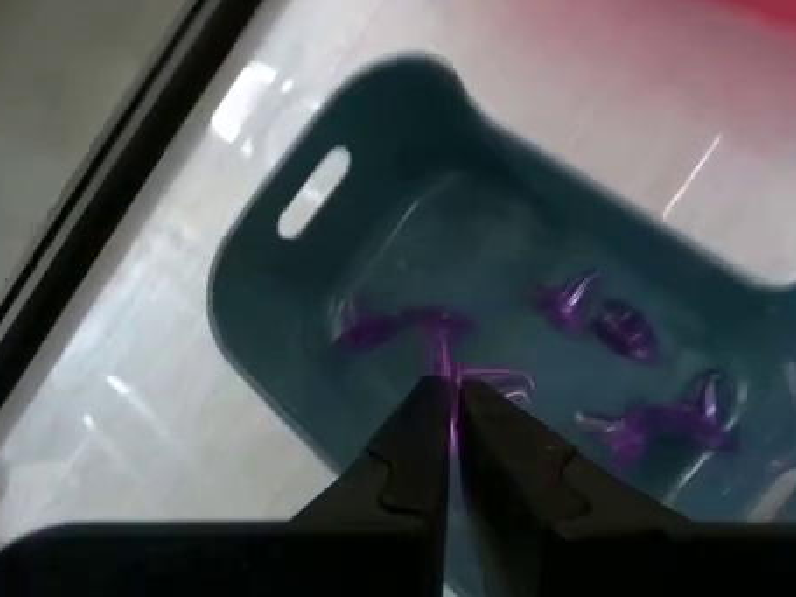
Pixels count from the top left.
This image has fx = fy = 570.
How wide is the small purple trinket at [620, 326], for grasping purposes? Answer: 19 millimeters
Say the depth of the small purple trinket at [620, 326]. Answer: 181 millimeters
